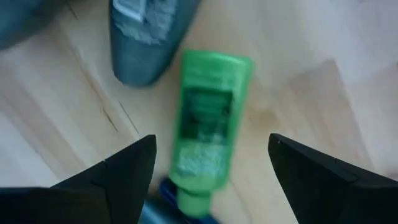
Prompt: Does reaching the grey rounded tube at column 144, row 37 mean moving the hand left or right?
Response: left

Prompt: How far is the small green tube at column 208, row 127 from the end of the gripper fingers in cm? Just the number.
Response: 1.2

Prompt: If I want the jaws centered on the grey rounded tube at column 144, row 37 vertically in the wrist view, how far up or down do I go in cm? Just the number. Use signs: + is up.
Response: 5.5

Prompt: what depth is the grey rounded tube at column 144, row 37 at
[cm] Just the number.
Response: 9.4

